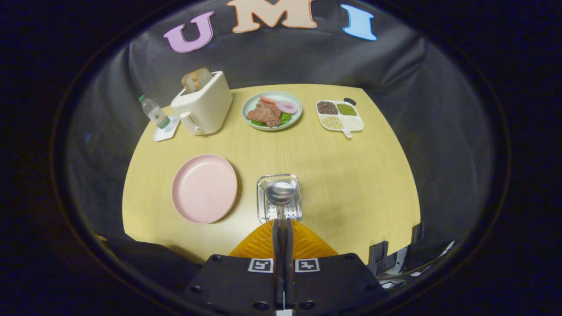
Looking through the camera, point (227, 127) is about 460mm away.
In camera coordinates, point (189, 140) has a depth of 440mm.
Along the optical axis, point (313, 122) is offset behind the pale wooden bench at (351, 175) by 92mm.
